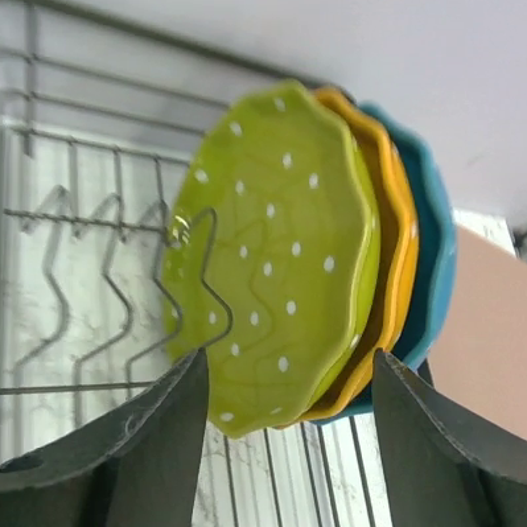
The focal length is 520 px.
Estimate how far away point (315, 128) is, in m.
0.274
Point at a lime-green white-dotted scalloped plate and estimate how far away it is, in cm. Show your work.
Location: (279, 169)
Endpoints: (236, 435), (305, 90)
Apparent size = √((305 − 236)² + (435 − 90)²) = 352 px
True size ≈ 18.9 cm
Distance = focal length × true size / apparent size = 520 × 18.9 / 352 = 27.9 cm
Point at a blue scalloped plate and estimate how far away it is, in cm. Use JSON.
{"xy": [437, 233], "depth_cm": 25.2}
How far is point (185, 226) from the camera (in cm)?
35.5
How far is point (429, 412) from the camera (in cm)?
9.6
